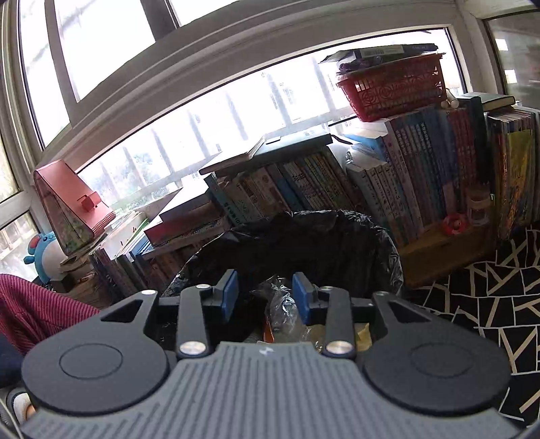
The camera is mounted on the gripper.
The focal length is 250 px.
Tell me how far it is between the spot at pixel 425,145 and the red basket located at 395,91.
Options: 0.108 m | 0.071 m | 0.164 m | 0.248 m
0.108 m
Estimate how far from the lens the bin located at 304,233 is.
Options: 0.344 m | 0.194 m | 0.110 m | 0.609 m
0.344 m
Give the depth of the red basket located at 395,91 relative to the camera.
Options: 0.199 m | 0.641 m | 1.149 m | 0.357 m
0.357 m
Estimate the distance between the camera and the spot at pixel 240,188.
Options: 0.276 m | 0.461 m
0.461 m
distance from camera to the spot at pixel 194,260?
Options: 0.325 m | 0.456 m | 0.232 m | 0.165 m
0.325 m
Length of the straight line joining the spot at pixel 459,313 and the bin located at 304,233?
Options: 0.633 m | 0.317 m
0.317 m
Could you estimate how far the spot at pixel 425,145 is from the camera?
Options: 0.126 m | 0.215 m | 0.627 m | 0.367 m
0.367 m
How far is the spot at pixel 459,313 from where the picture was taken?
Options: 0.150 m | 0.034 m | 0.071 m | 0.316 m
0.316 m
